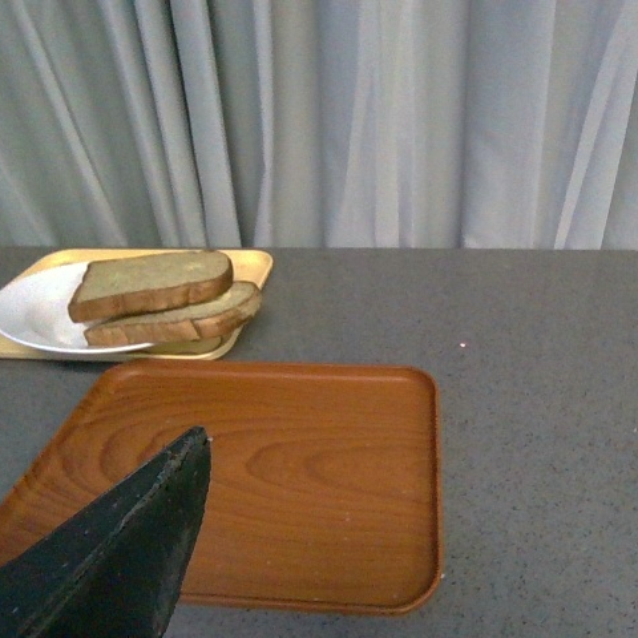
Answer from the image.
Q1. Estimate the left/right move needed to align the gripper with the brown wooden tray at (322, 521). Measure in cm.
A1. About 5.3cm left, I think.

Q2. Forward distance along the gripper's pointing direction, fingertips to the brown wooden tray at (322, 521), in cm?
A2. 17.2cm or so.

